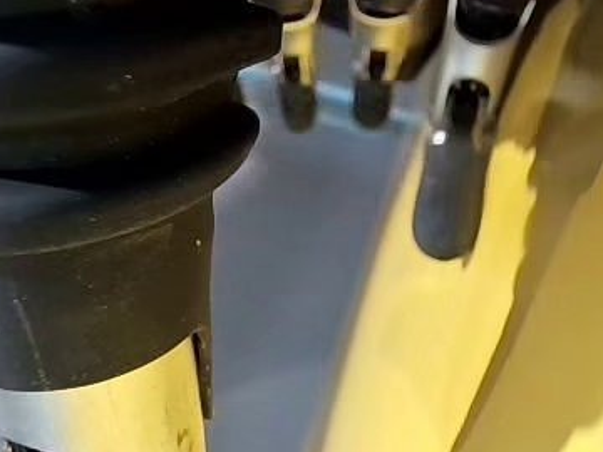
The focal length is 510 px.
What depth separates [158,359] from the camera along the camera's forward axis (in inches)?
3.47

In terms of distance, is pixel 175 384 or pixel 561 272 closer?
pixel 175 384

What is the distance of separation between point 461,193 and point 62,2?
13.7cm

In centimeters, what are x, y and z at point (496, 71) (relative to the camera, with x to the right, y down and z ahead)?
(5.7, -4.5, 14.3)

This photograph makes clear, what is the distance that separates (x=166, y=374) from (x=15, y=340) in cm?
2.5

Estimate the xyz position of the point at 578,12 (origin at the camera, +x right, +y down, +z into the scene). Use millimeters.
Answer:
(89, -69, 156)

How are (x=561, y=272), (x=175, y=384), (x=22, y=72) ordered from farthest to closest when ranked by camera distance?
1. (x=561, y=272)
2. (x=175, y=384)
3. (x=22, y=72)

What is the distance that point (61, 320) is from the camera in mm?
76

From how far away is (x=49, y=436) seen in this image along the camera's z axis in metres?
0.09

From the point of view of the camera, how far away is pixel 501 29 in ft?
0.43

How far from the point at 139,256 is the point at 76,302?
1.1 centimetres

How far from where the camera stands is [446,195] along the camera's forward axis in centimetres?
16.8

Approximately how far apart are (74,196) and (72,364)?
0.104 ft

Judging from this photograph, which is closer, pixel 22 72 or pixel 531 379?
pixel 22 72

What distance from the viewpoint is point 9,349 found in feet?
0.25

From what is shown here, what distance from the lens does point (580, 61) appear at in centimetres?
14.7

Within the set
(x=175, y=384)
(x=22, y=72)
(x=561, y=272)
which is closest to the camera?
(x=22, y=72)

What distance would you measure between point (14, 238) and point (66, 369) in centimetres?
2.9

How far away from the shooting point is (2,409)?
84mm

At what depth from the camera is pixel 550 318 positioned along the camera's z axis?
0.14m

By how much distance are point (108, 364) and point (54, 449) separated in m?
0.02

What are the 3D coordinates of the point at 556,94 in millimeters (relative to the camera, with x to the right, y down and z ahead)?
(81, -42, 157)

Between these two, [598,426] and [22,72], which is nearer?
[22,72]
